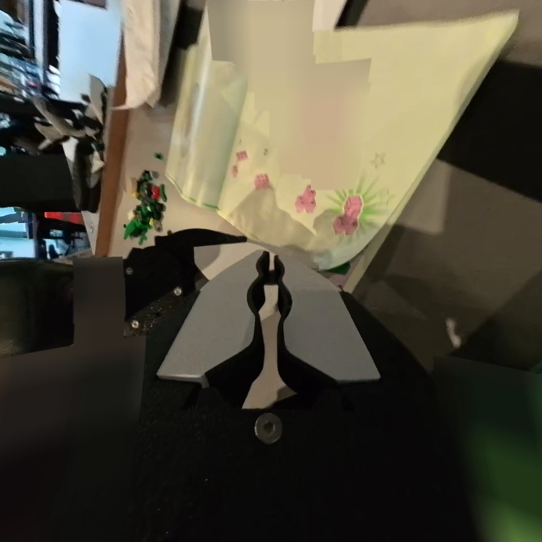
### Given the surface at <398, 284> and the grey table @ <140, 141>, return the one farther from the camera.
The grey table @ <140, 141>

